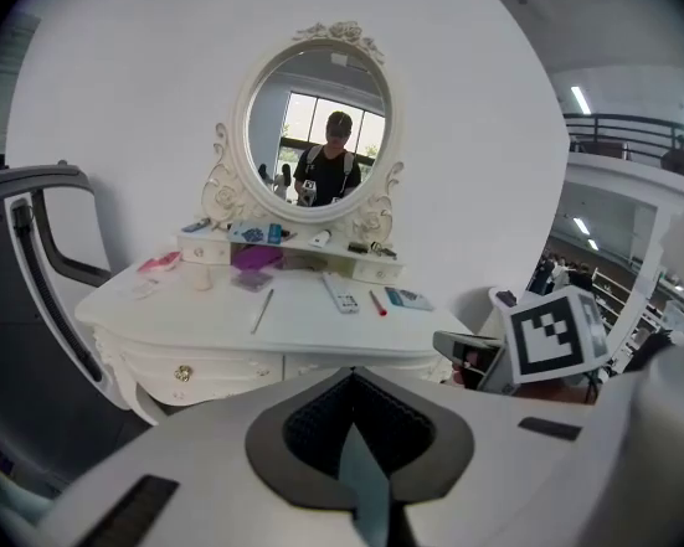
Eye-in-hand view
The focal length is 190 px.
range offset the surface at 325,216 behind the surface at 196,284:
23.0 cm
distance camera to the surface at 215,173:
48.3 cm
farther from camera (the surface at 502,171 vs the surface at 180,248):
the surface at 502,171
